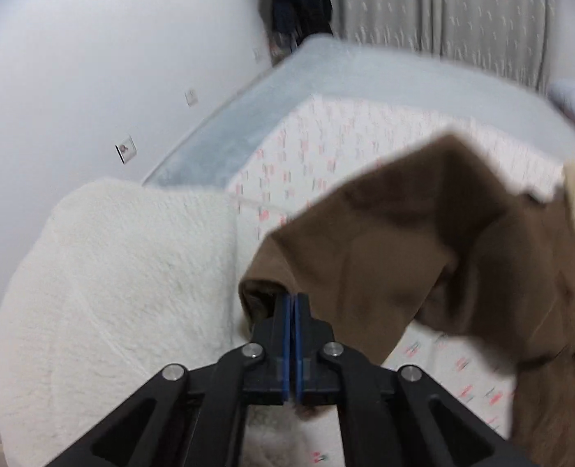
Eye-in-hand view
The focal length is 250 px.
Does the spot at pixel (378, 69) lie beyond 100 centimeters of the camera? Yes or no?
no
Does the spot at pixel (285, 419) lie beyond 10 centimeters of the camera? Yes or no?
yes
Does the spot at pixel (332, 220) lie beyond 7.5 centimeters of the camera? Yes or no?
yes
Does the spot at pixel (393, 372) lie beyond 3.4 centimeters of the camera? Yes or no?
yes
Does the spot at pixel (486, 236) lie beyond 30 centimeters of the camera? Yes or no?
no
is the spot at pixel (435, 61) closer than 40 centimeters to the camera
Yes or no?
no
